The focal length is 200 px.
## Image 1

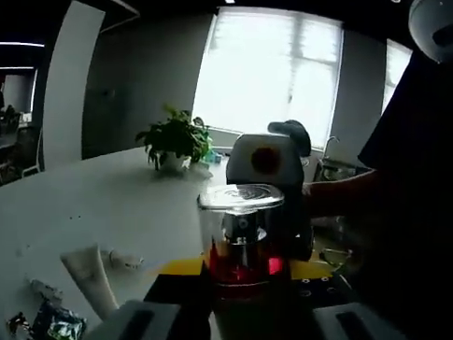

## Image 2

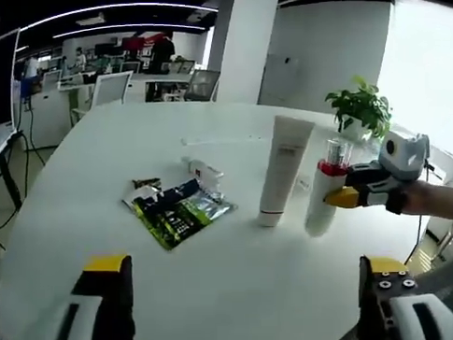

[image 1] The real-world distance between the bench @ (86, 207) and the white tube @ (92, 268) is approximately 0.49 metres.
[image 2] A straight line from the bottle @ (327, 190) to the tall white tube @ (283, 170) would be 0.07 metres long.
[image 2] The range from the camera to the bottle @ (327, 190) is 0.25 metres.
